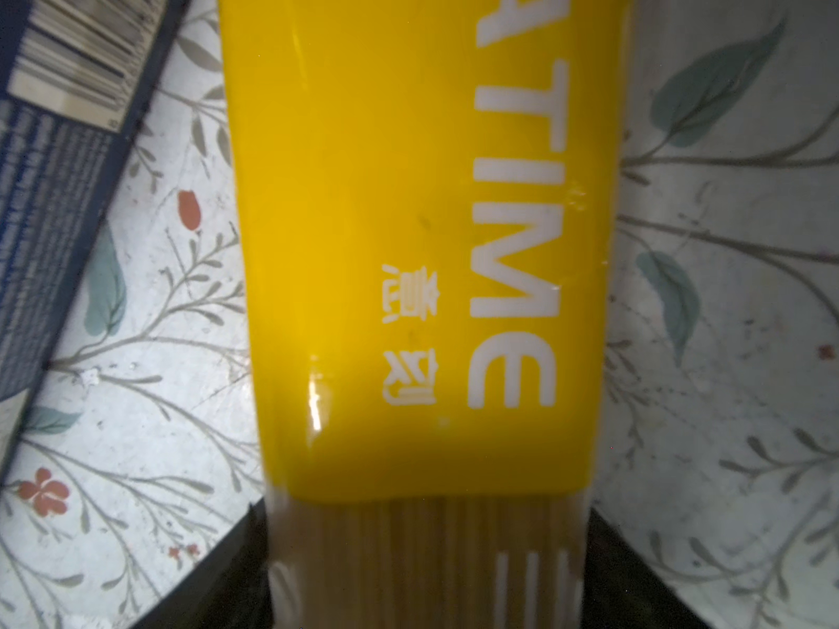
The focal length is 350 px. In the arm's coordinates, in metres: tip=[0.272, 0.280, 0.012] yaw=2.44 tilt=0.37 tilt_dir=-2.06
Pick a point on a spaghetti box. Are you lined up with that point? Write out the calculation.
Spaghetti box: at (48, 68)
Going straight down, the gripper lands at: (420, 498)
Error right in the image ≈ -0.067 m
Error up in the image ≈ 0.094 m
Image right, in the arm's axes = (cos(yaw), sin(yaw)) = (cos(2.44), sin(2.44)) = (-0.764, 0.645)
Image up, in the arm's axes = (-sin(yaw), cos(yaw)) = (-0.645, -0.764)
Move = error right × image right + error up × image up = -0.067 × (-0.764, 0.645) + 0.094 × (-0.645, -0.764) = (-0.009, -0.115) m
New position = tip + move = (0.272, 0.280) + (-0.009, -0.115) = (0.263, 0.165) m
Distance to move = √((-0.009)² + (-0.115)²) = 0.115 m
Lined up (within 0.02 m)? 0.115 ≥ 0.02, so no
